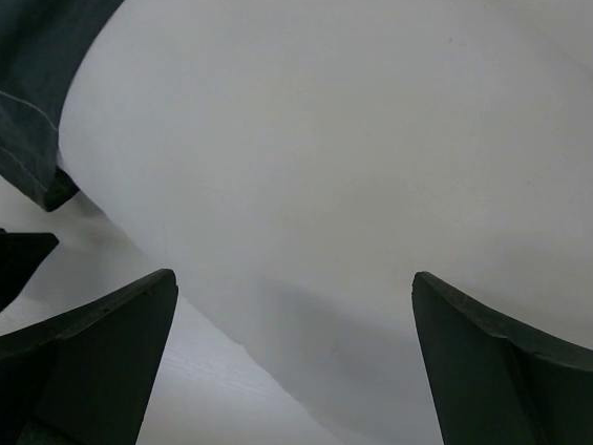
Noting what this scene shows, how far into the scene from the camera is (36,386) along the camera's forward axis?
75 mm

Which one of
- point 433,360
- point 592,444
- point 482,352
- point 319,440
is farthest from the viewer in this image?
point 319,440

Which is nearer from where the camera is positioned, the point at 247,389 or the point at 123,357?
the point at 123,357

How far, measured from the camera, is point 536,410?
0.07 meters

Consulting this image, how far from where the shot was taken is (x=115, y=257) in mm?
421

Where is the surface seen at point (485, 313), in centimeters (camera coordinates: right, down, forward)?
(4.7, 2.3, 10.0)

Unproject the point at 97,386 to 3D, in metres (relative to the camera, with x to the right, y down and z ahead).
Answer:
(-0.047, 0.038, 0.096)

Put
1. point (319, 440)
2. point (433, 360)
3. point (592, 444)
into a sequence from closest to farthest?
point (592, 444) → point (433, 360) → point (319, 440)

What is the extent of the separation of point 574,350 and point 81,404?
10.3cm

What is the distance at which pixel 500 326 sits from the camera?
0.297ft

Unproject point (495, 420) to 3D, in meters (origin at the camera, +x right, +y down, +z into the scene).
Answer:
(0.040, 0.040, 0.081)

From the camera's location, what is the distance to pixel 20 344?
0.08 metres

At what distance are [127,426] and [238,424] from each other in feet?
1.05

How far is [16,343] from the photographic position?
8.2cm

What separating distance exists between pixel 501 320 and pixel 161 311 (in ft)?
0.33

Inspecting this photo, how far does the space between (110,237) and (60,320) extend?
1.153ft

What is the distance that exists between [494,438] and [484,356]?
1.6 centimetres

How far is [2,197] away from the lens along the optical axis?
1.453 feet

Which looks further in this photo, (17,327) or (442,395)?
(17,327)

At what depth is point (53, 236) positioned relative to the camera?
1.215 ft

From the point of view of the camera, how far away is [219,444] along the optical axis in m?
0.40

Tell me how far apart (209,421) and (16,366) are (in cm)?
37.5

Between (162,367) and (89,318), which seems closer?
(89,318)
